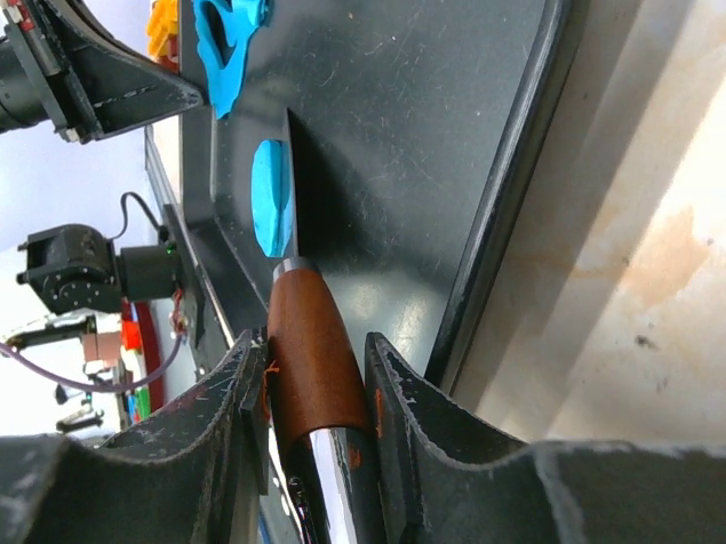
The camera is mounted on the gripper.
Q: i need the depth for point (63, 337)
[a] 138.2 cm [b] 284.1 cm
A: [a]
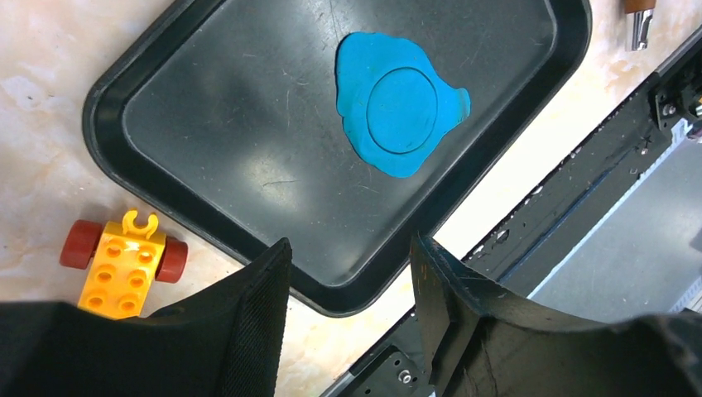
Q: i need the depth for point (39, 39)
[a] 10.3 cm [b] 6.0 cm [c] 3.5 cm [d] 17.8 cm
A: [d]
